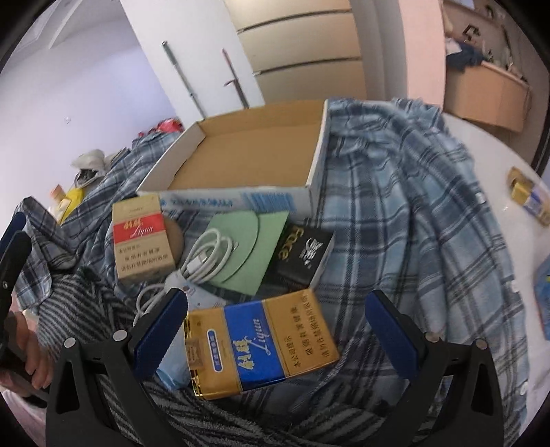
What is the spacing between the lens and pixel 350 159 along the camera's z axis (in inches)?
8.80

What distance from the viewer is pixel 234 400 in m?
0.107

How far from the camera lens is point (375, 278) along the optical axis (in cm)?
14.1

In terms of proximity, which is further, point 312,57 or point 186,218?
point 312,57

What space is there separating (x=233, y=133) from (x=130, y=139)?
3013 millimetres

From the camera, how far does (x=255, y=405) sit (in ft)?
0.338

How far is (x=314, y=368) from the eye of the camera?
0.098 m

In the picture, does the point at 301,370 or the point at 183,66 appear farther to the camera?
the point at 183,66

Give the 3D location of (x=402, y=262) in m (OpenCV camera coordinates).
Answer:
(0.091, 0.023, 0.128)

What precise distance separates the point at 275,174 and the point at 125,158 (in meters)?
0.382

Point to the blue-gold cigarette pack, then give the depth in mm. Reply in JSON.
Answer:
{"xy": [258, 344], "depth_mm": 106}

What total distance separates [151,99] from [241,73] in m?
2.255

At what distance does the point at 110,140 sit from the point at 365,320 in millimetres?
3188

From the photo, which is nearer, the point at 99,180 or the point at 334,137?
the point at 334,137

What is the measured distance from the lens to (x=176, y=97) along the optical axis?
4.550 ft

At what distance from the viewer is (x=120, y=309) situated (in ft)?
0.537

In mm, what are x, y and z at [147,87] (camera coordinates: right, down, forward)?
(-1912, -2144, 2225)

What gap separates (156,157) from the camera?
38.9cm
